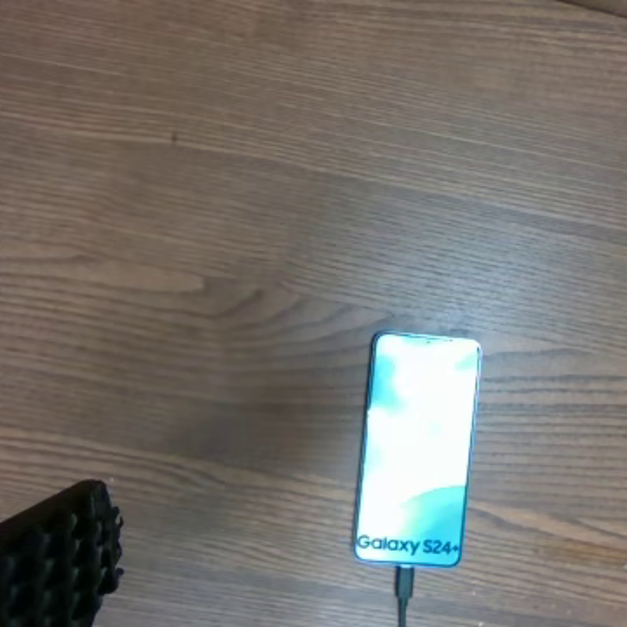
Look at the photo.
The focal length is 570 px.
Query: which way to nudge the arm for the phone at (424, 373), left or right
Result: Right
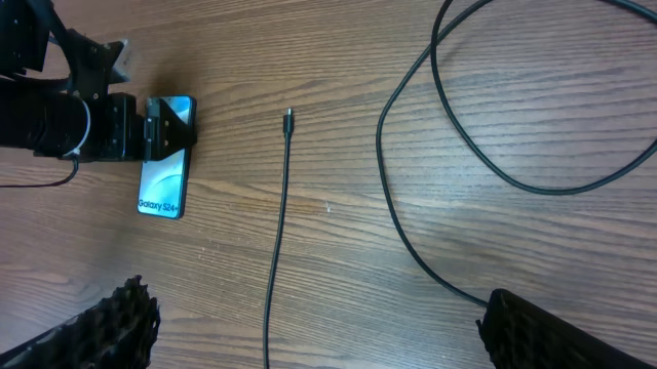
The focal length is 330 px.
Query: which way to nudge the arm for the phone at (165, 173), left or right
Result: Left
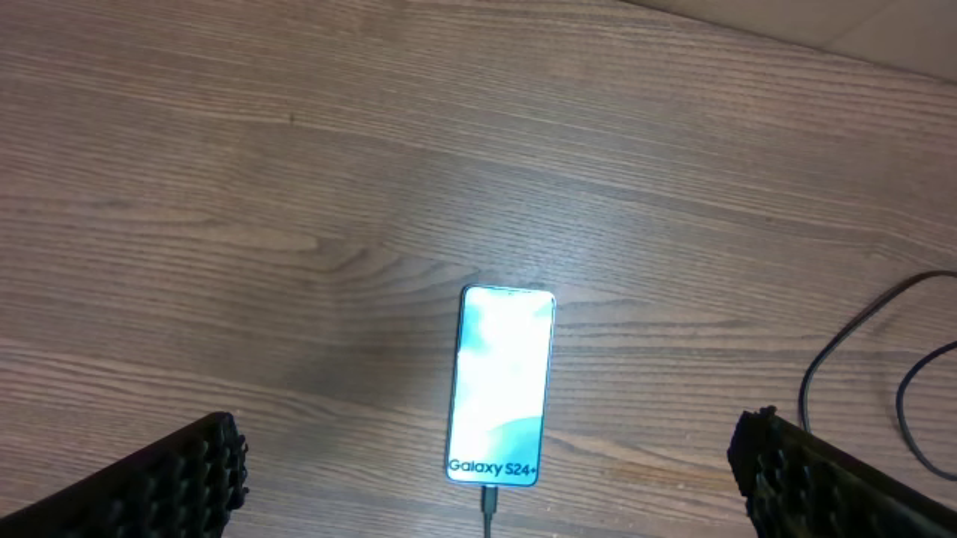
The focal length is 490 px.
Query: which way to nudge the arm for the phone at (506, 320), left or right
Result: Right
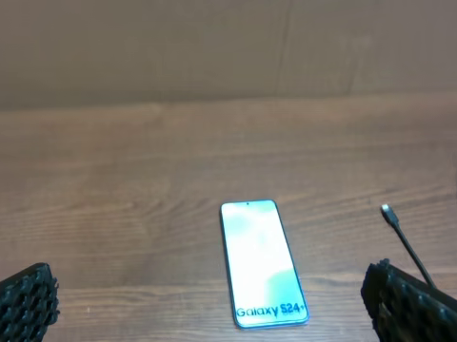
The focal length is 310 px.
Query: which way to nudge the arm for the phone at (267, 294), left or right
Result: Right
